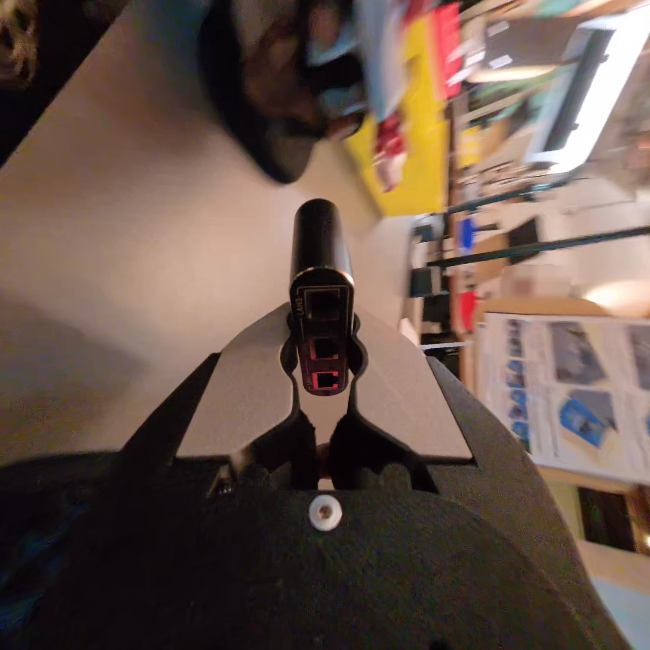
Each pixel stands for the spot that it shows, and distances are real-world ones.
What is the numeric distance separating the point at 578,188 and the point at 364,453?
21.557 feet

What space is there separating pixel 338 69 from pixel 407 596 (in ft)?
0.727

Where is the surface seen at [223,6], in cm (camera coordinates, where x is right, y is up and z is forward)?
(-7.1, 22.3, 19.1)

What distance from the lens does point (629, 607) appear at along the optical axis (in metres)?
2.843

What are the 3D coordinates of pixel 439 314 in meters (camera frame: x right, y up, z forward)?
(0.831, 0.075, 1.972)

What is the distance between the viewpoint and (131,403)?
15.3cm

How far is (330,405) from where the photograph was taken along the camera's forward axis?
340 mm

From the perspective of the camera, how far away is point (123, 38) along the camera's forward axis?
155mm

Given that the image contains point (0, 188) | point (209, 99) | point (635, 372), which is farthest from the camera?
point (635, 372)

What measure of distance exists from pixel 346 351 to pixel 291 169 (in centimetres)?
21.9

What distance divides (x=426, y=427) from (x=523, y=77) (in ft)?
4.141

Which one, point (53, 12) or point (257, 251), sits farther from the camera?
point (257, 251)

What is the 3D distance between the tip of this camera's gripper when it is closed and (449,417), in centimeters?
8.6

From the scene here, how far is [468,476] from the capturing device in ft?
0.196

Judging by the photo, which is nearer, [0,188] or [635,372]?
[0,188]

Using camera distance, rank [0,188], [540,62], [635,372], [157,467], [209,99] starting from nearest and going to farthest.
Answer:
1. [157,467]
2. [0,188]
3. [209,99]
4. [635,372]
5. [540,62]

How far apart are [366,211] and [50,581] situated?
49.5 cm

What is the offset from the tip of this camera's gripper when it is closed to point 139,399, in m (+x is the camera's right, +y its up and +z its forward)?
(-0.106, -0.051, 0.012)

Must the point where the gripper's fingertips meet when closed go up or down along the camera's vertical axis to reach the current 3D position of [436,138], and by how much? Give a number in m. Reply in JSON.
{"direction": "up", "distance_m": 0.324}

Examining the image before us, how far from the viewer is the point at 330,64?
0.517 ft

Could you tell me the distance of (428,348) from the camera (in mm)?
662

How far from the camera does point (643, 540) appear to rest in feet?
14.562

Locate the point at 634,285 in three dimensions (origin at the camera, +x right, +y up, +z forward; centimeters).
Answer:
(438.7, 56.0, 386.9)

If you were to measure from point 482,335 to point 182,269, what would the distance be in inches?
22.45

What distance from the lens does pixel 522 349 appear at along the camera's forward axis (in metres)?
0.535

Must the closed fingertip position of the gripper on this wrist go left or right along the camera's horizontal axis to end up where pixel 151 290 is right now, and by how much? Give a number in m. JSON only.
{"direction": "left", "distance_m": 0.104}

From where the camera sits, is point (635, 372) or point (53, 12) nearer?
point (53, 12)
